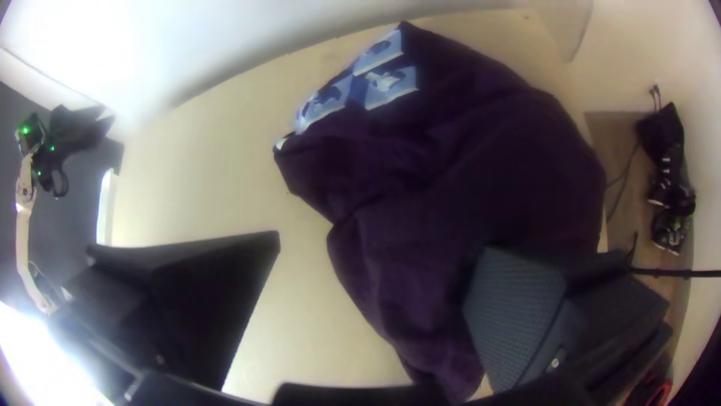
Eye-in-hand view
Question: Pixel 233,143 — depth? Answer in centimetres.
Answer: The camera sees pixel 233,143 at a depth of 37.3 cm.

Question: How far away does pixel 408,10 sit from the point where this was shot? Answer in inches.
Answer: From the viewpoint of this photo, pixel 408,10 is 19.2 in away.

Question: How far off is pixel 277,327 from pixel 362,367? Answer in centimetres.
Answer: Between pixel 362,367 and pixel 277,327, the distance is 11.6 cm.

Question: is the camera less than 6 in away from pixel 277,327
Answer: Nope.

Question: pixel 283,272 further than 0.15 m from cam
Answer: Yep.

